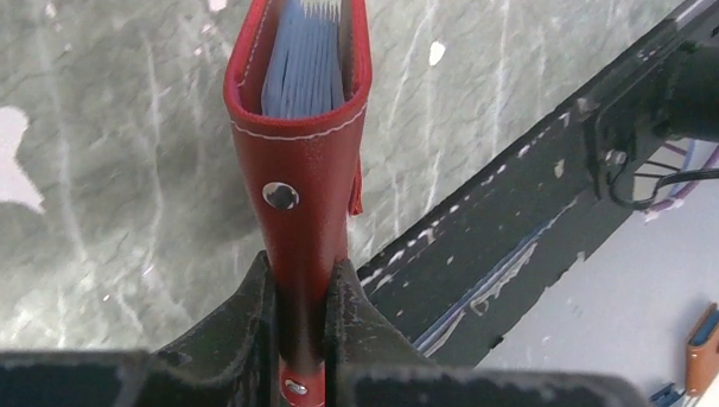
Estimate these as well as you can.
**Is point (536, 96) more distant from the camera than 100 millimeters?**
yes

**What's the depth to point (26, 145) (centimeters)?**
~14.8 centimeters

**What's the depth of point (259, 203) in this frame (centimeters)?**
~9.8 centimeters

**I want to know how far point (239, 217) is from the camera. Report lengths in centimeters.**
~19.9 centimeters

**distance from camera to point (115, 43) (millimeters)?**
~155 millimeters

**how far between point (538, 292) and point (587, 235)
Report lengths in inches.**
~2.3 inches

